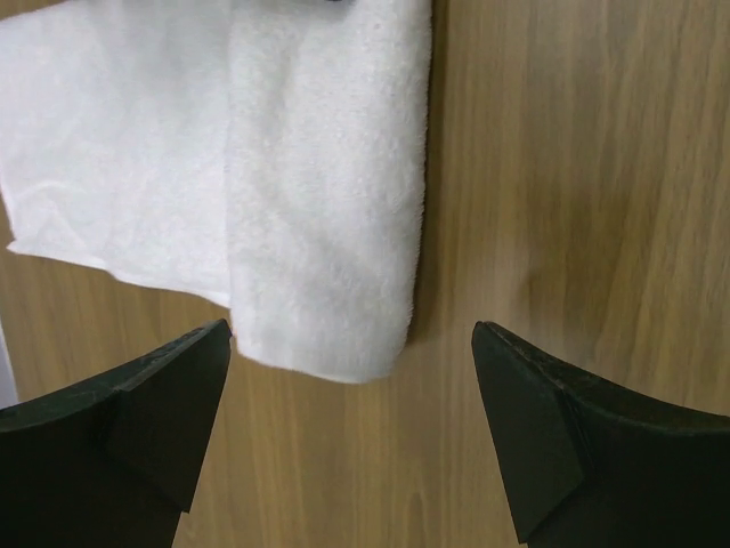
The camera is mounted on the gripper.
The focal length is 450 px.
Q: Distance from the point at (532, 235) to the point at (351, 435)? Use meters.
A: My estimate is 0.146 meters.
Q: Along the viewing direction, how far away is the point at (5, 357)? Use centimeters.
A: Close to 52.5 centimeters.
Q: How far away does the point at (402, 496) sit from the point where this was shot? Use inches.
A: Around 9.3 inches.
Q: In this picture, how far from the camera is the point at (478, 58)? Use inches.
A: About 6.6 inches from the camera.
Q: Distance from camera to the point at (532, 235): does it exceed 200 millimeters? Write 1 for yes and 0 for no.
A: 0
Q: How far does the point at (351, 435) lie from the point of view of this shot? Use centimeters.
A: Roughly 24.6 centimeters.
